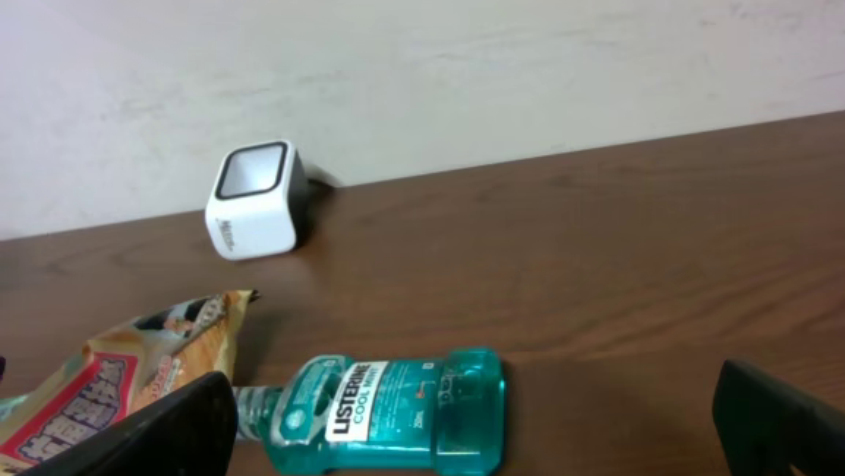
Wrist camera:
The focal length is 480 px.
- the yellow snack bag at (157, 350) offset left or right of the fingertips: 196 millimeters left
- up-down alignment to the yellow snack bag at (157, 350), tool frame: 118 millimeters down
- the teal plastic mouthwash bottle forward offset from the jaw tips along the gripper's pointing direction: 119 millimeters
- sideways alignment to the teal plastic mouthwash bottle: 48 millimeters left
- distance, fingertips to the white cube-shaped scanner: 434 millimeters
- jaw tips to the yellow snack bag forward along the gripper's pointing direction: 169 millimeters
